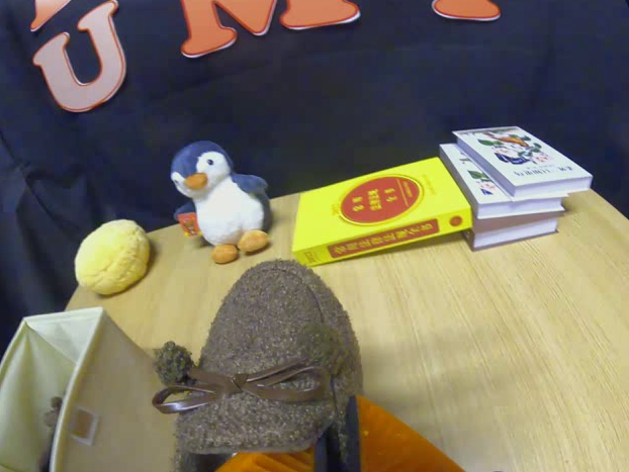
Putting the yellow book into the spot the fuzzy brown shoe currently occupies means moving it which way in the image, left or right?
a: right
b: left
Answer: b: left
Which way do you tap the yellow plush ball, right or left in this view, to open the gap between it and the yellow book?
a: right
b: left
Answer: b: left
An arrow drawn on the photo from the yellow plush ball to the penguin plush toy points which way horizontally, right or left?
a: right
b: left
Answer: a: right
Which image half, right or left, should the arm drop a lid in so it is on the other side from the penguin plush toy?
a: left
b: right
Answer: b: right
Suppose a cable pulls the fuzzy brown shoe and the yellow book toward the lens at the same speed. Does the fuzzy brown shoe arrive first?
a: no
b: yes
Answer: b: yes
